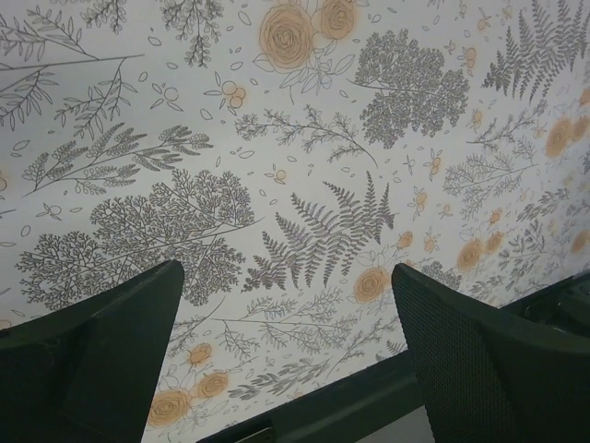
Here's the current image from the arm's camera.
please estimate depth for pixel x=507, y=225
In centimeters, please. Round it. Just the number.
44
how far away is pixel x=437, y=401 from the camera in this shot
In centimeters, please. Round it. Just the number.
10
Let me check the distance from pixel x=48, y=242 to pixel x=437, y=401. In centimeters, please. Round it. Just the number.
22
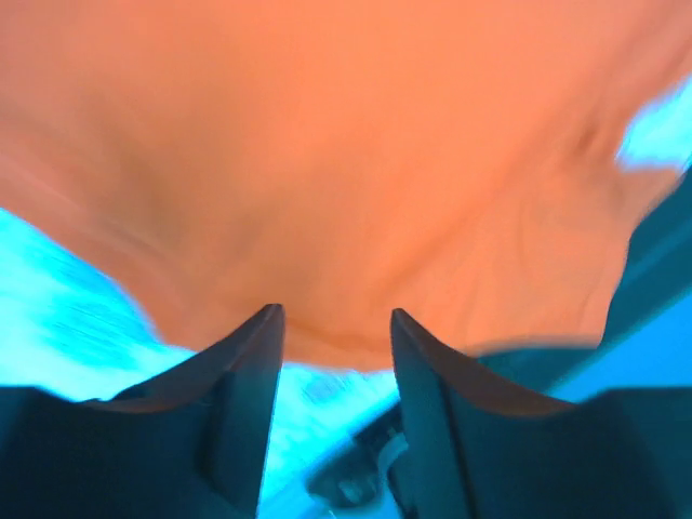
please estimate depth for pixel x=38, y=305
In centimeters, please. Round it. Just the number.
22
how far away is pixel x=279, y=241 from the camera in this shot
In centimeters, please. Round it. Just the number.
23
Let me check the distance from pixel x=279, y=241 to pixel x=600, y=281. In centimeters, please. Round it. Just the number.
23
